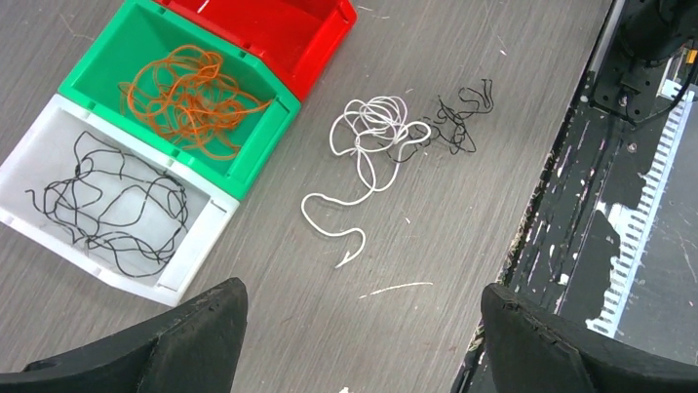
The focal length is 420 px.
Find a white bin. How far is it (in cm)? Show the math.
Location: (40, 163)
Edges: (72, 262), (142, 142)
Size in pixels = sqrt((142 - 72)**2 + (262 - 142)**2) = 139 px
True size ~ 11.9 cm
Distance = focal length * true size / size in pixels = 420 * 11.9 / 139 = 36.0 cm
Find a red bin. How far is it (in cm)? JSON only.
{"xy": [290, 31], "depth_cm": 48.1}
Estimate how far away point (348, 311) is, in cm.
44.1
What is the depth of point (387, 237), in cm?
45.5
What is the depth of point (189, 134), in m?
0.447
